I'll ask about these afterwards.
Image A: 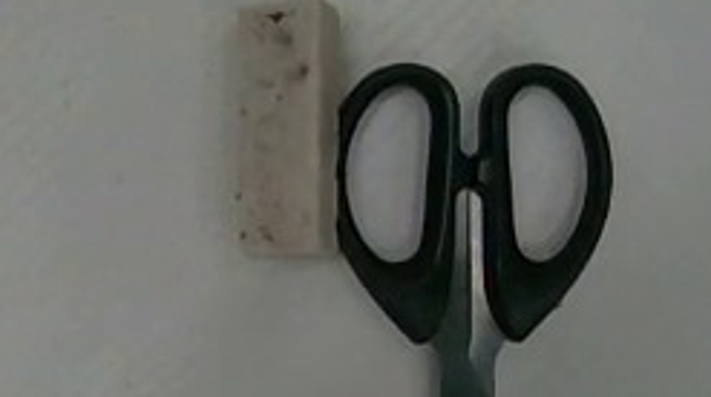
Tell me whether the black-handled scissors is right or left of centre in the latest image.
right
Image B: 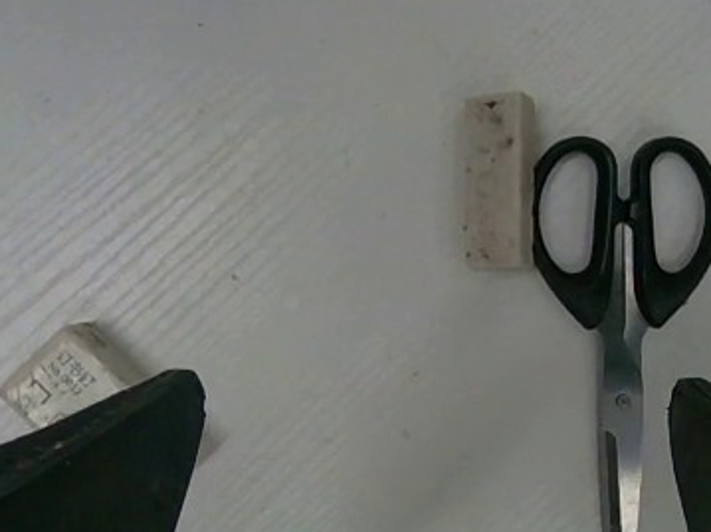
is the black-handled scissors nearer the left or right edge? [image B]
right
